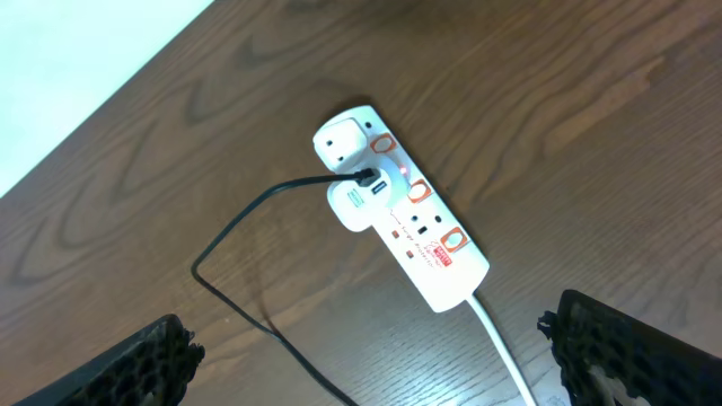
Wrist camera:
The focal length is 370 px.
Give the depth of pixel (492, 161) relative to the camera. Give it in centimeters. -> 34
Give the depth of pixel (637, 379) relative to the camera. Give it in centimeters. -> 7
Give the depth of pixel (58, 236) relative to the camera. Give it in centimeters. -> 46
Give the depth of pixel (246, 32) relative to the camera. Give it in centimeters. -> 40
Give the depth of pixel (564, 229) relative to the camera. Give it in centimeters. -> 33
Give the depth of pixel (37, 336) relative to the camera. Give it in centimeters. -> 46
